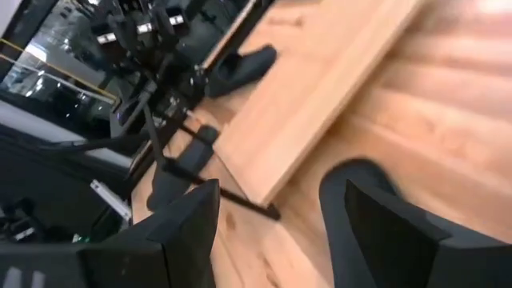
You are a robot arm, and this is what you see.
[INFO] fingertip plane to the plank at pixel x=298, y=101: 29 centimeters.
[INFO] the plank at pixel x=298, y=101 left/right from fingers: 4 centimeters right.
